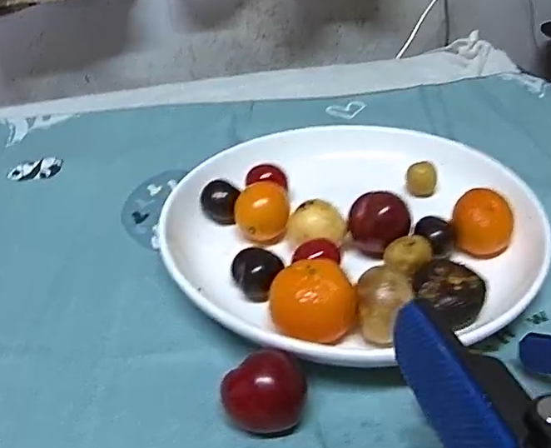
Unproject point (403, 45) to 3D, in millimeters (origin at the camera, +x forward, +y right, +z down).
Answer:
(1154, 318, -415)

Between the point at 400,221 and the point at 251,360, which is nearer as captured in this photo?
the point at 251,360

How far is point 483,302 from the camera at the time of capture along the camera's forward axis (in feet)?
0.87

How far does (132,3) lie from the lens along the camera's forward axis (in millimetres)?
971

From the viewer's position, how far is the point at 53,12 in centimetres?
93.7

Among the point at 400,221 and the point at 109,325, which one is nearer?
the point at 109,325

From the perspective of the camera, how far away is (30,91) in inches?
39.94

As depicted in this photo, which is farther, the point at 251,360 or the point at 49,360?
the point at 49,360

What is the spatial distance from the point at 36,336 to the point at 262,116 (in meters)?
0.34

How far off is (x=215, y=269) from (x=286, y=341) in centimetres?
10.4

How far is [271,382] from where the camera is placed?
0.720 ft

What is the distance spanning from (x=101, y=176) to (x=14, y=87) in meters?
0.76

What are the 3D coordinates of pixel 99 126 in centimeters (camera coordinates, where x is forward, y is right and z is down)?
(51.6, -18.7, -10.2)

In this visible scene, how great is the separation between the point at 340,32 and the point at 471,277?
95.7 centimetres

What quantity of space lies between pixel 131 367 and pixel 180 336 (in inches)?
1.35

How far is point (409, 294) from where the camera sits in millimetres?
252

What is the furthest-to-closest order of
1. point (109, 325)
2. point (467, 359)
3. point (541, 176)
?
point (541, 176) → point (109, 325) → point (467, 359)

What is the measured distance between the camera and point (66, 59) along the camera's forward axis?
99.8 centimetres

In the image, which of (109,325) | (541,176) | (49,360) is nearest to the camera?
(49,360)

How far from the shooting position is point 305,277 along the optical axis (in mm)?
258

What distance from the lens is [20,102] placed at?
1021 millimetres

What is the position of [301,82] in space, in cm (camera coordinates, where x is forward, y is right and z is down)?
(60.8, 3.4, -17.0)

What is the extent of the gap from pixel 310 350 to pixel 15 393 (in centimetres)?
15.6
